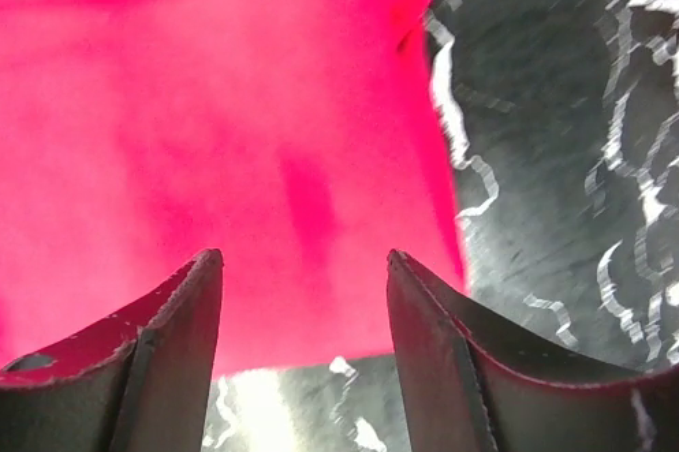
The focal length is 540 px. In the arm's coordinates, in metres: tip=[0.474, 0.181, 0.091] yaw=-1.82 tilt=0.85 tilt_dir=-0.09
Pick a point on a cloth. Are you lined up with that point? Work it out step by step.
Cloth: at (135, 64)
Going straight down, the gripper lands at: (332, 236)
Offset right in the image ≈ -0.078 m
Offset up in the image ≈ 0.070 m
Image right, in the arm's axes = (cos(yaw), sin(yaw)) = (cos(-1.82), sin(-1.82)) = (-0.247, -0.969)
Image up, in the arm's axes = (-sin(yaw), cos(yaw)) = (0.969, -0.247)
Move = offset right · image right + offset up · image up = -0.078 · (-0.247, -0.969) + 0.070 · (0.969, -0.247) = (0.087, 0.058) m
New position = tip + move = (0.474, 0.181) + (0.087, 0.058) = (0.561, 0.239) m
Distance to move = √(0.087² + 0.058²) = 0.105 m
Lined up (within 0.02 m)? 0.105 ≥ 0.02, so no
